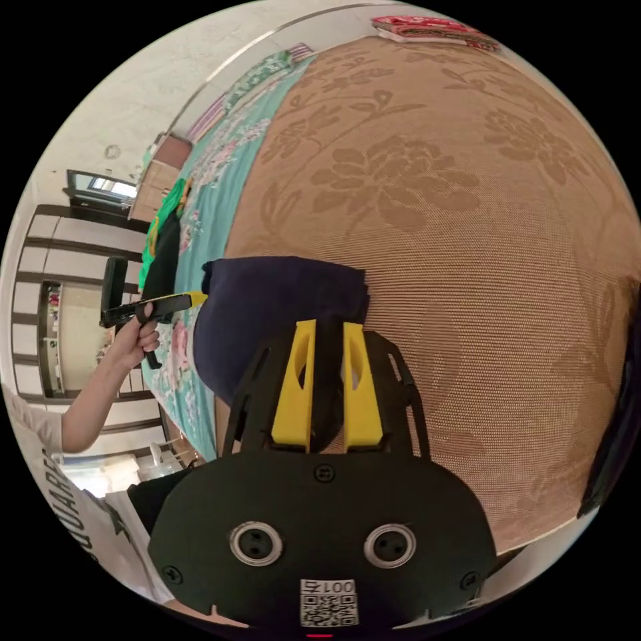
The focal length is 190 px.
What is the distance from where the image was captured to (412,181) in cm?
15.5

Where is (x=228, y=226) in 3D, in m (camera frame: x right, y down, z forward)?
(-0.186, -0.206, 0.327)

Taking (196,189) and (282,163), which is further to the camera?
(196,189)

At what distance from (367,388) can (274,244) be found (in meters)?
0.243

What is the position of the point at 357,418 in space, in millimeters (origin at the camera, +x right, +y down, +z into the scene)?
(15, 35, 66)

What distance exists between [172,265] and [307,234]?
504mm

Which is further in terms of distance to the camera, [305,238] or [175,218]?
[175,218]

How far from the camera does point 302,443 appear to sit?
2.30 inches

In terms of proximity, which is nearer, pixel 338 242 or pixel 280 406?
pixel 280 406

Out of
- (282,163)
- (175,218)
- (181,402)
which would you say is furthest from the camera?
(175,218)

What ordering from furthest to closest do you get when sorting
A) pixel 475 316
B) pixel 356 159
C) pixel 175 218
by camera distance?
pixel 175 218, pixel 356 159, pixel 475 316

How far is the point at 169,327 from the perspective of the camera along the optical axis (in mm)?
489

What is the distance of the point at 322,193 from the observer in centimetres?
21.4

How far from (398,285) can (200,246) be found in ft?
1.532

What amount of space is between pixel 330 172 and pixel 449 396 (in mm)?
303

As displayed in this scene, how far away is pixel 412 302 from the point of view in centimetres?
15.7

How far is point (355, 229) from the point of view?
0.618 feet

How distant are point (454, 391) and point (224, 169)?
2.344 feet

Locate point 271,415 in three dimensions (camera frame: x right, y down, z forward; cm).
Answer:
(-1.8, 3.4, 6.6)

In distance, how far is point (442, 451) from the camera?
0.423 feet

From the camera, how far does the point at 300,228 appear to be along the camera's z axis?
0.751 ft

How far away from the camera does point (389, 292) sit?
0.168 metres

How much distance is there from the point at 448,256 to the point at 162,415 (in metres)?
4.077
